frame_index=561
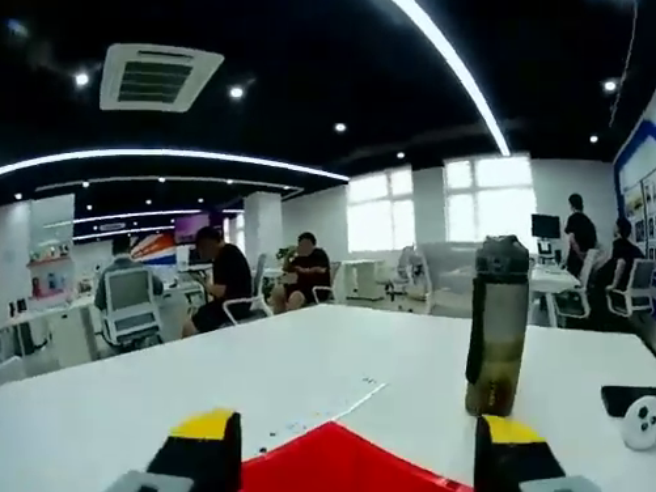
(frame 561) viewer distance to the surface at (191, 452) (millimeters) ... 63
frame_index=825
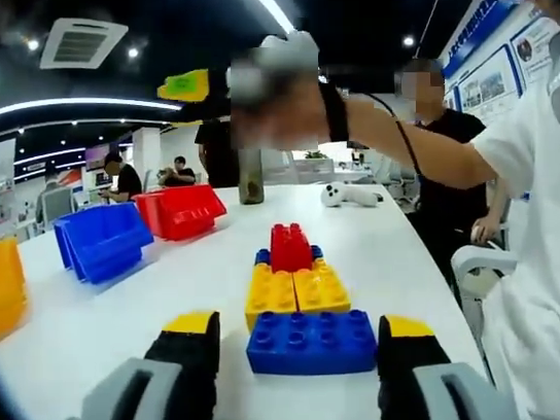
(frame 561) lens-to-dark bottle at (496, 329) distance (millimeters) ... 269
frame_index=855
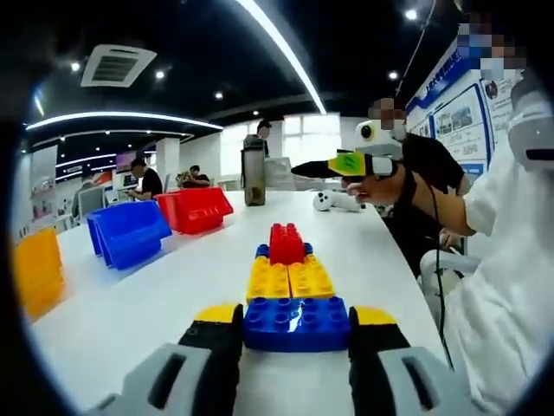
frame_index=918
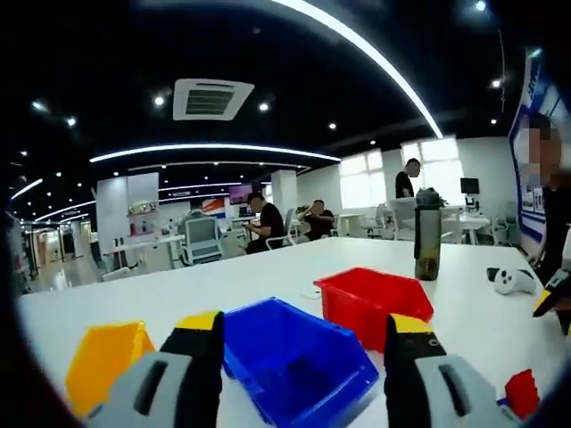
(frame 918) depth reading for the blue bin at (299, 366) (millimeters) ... 203
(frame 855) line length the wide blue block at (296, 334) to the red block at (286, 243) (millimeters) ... 89
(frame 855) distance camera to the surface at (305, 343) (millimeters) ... 90
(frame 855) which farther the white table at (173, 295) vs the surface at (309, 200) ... surface at (309, 200)
